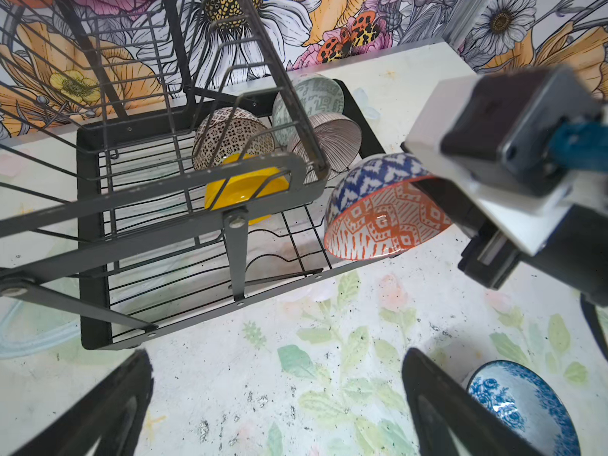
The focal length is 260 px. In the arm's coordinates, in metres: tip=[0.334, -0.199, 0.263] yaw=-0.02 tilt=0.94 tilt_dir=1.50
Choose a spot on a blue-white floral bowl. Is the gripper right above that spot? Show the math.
Blue-white floral bowl: pixel (514, 403)
Where the gripper would land: (261, 363)
Offset right in the picture: about 0.297 m
Offset up in the picture: about -0.043 m
Picture right, in the arm's axes = (cos(yaw), sin(yaw)) = (cos(-0.02), sin(-0.02)) = (1.000, -0.020)
Picture up, in the arm's axes = (-sin(yaw), cos(yaw)) = (0.020, 1.000)
Move = offset right * picture right + offset up * picture up = 0.297 * (1.000, -0.020) + (-0.043) * (0.020, 1.000) = (0.296, -0.049) m
Goal = tip + move = (0.334, -0.199) + (0.296, -0.049) = (0.630, -0.248) m
Length of the move = sqrt(0.296^2 + (-0.049)^2) = 0.300 m
Lined up (within 0.02 m)? 0.300 >= 0.02, so no
